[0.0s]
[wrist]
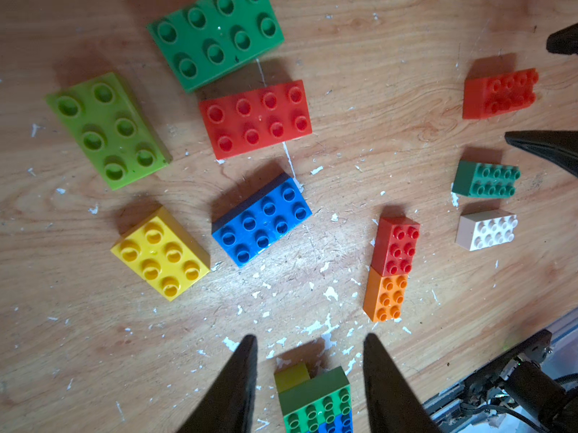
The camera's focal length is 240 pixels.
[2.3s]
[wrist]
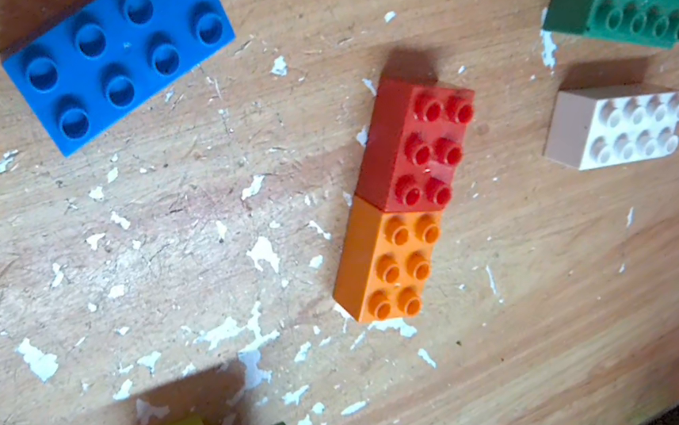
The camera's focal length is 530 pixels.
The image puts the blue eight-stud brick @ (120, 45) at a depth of 14.0 cm.
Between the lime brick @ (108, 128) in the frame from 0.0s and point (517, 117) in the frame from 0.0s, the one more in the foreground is the lime brick @ (108, 128) in the frame from 0.0s.
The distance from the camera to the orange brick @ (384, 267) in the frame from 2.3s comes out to 23.6 cm.
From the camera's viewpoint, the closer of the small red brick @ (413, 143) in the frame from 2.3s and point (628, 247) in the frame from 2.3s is the small red brick @ (413, 143) in the frame from 2.3s.
